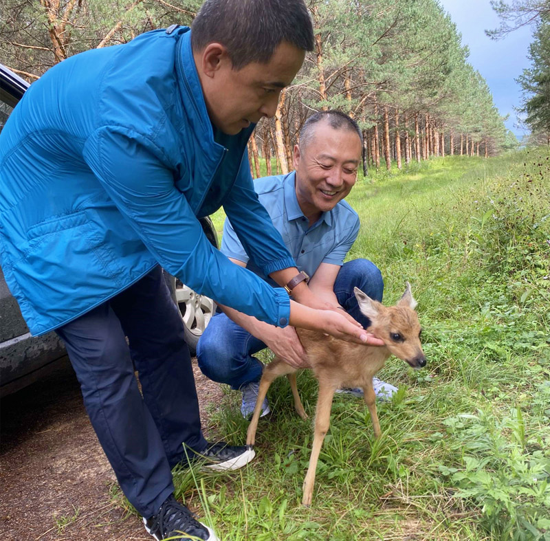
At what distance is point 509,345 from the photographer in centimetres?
364

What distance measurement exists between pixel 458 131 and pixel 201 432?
6521cm

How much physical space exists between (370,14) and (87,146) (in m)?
19.6

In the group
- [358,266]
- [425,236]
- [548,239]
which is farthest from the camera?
[425,236]

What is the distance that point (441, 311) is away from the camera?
4.36 m

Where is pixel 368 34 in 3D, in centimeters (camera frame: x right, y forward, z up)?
(345, 1766, 877)

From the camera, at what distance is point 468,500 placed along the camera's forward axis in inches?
86.8

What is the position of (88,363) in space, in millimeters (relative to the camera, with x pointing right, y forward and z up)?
(-838, 2139, -417)

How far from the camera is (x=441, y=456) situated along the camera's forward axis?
254 cm

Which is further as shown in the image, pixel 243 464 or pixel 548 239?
pixel 548 239

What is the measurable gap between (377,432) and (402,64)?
64.6 feet

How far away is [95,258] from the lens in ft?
6.57

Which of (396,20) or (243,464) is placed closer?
(243,464)

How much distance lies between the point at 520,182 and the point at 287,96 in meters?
17.6

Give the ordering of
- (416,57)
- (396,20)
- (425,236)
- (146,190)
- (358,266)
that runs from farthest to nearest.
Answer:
1. (416,57)
2. (396,20)
3. (425,236)
4. (358,266)
5. (146,190)

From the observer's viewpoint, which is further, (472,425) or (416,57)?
(416,57)

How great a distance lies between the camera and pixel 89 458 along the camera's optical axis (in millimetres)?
3057

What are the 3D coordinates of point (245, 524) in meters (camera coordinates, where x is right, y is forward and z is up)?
(-0.14, 2.29, -1.22)

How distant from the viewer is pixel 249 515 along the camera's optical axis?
7.61 ft

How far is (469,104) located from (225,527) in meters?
50.6

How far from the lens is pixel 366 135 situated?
120 feet

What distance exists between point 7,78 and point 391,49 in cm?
2310

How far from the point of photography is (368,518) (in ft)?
7.41
